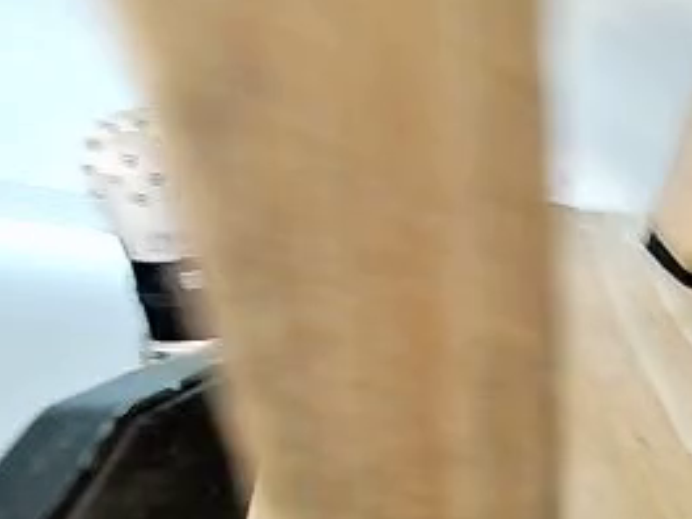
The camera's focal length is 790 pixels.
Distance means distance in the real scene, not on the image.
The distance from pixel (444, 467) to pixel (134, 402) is 3 cm.
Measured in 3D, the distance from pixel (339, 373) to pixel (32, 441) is 3 cm.
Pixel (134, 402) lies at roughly 8 cm from the camera.
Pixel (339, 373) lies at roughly 6 cm from the camera.
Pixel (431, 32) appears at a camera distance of 6 cm.
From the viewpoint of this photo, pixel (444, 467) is 7 cm away.
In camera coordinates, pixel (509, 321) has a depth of 6 cm.
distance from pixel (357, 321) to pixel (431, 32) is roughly 2 cm
